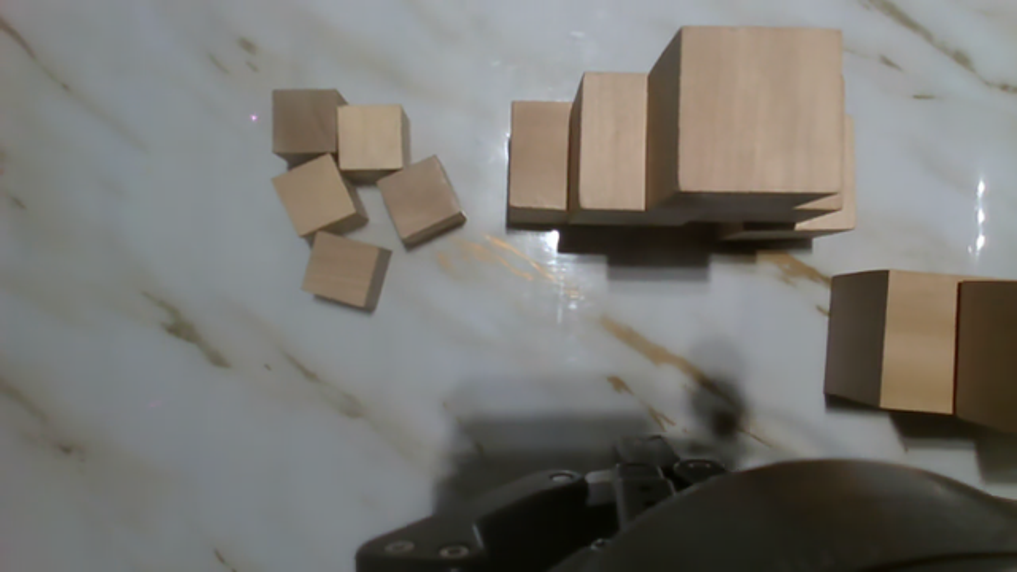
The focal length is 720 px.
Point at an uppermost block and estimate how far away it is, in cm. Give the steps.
Location: (305, 140)
Edge pixels: (309, 89), (309, 159)
Apparent size = 159 - 89 = 70 px
Real size ≈ 3.2 cm
Depth = focal length × real size / apparent size = 720 × 3.2 / 70 = 32.9 cm
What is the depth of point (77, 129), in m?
0.357
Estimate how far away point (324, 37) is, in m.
0.360
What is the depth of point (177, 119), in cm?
35.8
